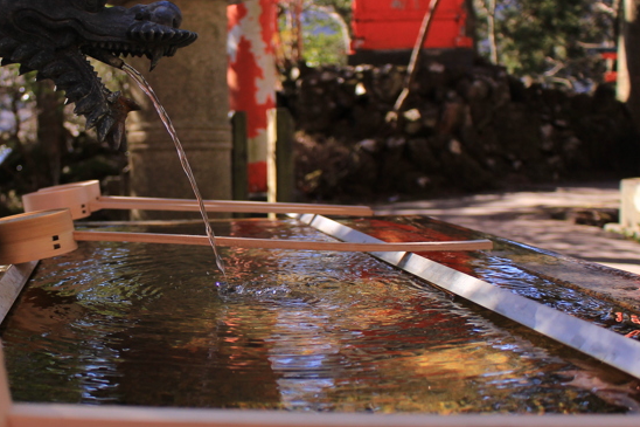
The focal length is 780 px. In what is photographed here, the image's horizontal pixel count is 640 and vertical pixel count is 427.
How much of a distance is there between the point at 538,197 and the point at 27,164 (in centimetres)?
636

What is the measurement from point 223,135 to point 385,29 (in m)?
8.05

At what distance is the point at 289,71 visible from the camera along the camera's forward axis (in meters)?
12.0

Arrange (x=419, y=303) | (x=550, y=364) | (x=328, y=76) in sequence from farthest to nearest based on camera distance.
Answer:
(x=328, y=76) → (x=419, y=303) → (x=550, y=364)

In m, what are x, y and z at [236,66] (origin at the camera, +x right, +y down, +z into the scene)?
(-1.18, -2.06, 10.87)

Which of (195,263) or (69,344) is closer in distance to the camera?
(69,344)

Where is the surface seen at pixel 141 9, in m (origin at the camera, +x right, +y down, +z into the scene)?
(-0.56, -0.64, 2.39)

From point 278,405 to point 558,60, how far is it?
24.5 m

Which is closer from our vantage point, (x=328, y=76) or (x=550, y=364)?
(x=550, y=364)

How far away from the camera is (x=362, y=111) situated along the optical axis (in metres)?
11.4

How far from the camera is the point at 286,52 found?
1874cm

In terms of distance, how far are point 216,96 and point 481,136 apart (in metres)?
6.96

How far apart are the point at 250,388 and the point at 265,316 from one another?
26.0 inches

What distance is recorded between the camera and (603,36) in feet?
73.6

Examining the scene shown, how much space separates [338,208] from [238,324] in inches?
59.8

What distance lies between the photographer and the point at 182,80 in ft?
18.5

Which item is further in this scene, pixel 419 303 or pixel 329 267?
pixel 329 267

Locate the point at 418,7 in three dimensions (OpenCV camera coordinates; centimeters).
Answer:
(159, -340, 1327)

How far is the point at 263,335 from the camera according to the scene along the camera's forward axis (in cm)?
197

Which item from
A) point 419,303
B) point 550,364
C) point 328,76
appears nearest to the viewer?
point 550,364

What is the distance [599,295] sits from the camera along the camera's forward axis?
2288 mm

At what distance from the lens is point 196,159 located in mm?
5682

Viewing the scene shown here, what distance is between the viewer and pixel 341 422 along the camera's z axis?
83cm
